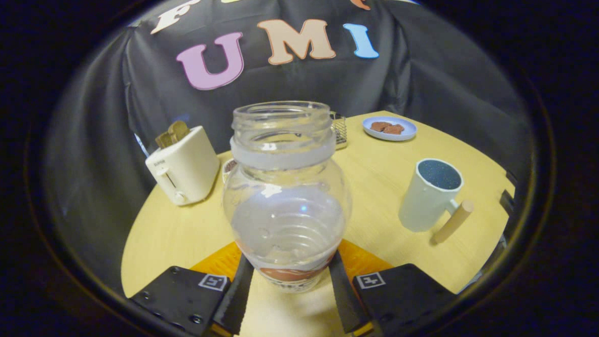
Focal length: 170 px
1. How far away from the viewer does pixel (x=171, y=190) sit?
around 0.299 m
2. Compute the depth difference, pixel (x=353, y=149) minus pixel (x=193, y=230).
around 0.197 m
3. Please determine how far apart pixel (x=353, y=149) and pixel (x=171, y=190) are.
around 0.505 m
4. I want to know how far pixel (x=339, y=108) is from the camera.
around 0.759 m
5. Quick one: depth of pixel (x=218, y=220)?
around 0.297 m
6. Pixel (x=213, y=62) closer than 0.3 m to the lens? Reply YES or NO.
NO
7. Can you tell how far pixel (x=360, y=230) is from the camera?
around 0.236 m
